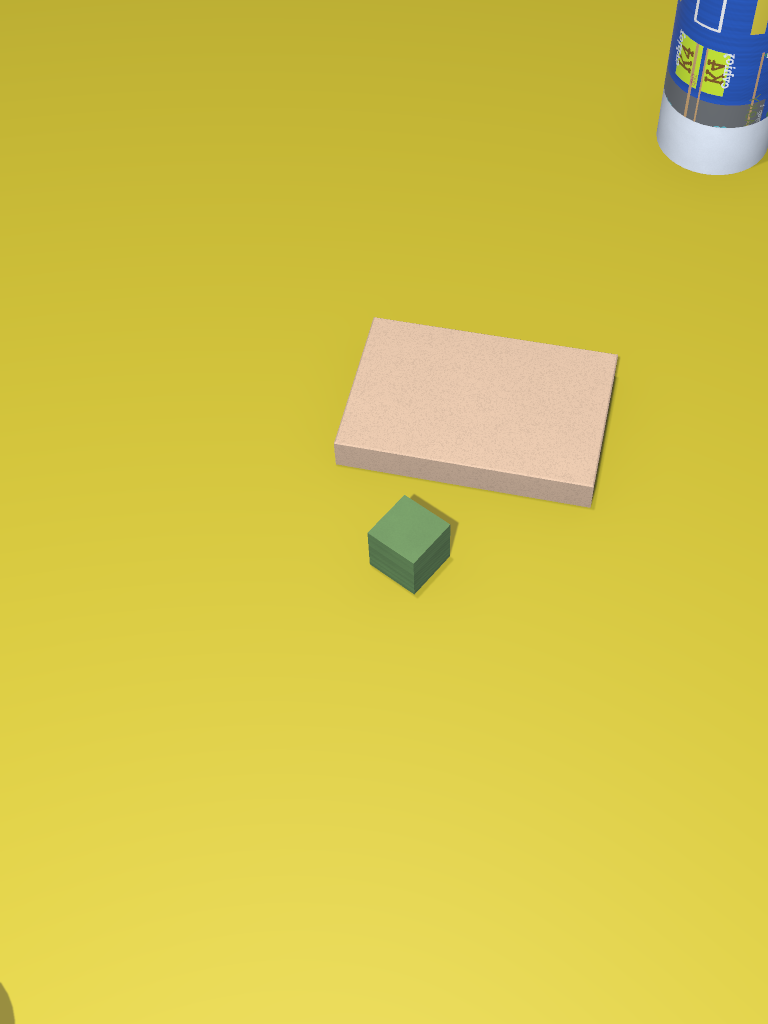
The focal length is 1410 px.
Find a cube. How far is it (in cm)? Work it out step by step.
Location: (409, 544)
Endpoints: (377, 522), (440, 565)
Span in pixels = √((440 - 377)² + (565 - 522)²) = 76 px
Actual span ≈ 4.3 cm
Depth = focal length × actual span / span in pixels = 1410 × 4.3 / 76 = 79.8 cm
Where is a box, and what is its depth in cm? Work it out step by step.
Location: (478, 411)
Endpoints: (351, 388), (604, 431)
Span in pixels = √((604 - 351)² + (431 - 388)²) = 257 px
Actual span ≈ 14.8 cm
Depth = focal length × actual span / span in pixels = 1410 × 14.8 / 257 = 81.2 cm
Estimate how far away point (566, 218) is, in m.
0.925
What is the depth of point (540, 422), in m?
0.804
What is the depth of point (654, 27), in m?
1.034
